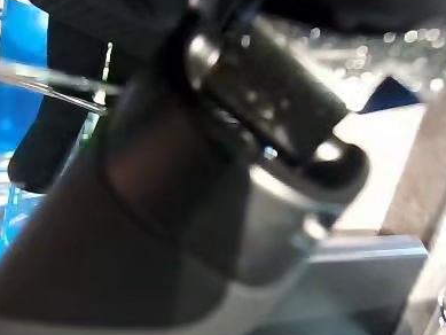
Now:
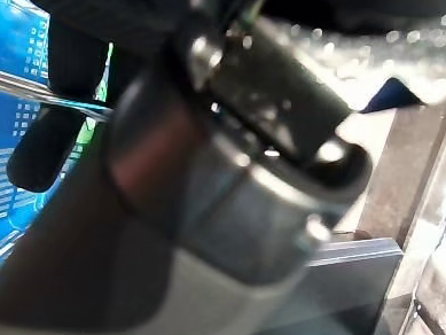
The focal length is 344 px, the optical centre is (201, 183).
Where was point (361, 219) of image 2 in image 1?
[386, 217]
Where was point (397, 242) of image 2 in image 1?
[422, 241]
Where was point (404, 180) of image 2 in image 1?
[433, 176]
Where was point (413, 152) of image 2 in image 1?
[444, 145]
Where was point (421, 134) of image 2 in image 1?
out of view
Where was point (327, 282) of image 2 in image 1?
[341, 278]
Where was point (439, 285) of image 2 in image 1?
out of view
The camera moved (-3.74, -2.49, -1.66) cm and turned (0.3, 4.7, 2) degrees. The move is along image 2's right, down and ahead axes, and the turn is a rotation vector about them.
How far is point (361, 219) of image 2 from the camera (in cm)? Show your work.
In image 1: (386, 217)
Lens distortion: small
Without the rotation = (386, 217) rotated by (-0.3, -4.7, -2) degrees = (352, 212)
Disparity in x = 352 − 361 = -9 px, too small to triangulate
Depth by eye ≈ 102.9 cm
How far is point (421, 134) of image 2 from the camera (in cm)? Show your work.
In image 1: out of view, so can't triangulate
Depth by eye ≈ 89.4 cm
